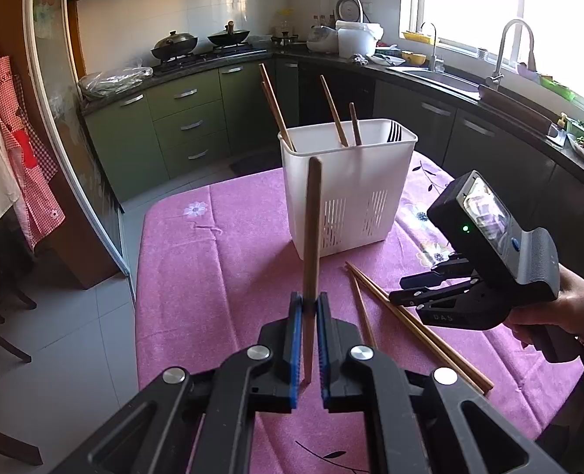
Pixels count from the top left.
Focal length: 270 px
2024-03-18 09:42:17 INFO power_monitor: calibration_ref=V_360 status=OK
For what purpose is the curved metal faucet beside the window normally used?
It is normally used to dispense water into a sink.
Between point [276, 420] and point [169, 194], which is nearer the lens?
point [276, 420]
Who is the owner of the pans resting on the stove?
The owner of the pans cannot be determined from the photograph.
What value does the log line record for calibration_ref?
V_360
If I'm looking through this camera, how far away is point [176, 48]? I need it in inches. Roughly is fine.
50
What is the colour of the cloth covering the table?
Pinkish purple
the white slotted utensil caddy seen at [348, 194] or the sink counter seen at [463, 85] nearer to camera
white slotted utensil caddy
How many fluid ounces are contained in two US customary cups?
Two US customary cups contain 16 US fluid ounces.
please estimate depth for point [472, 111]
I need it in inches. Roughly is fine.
27
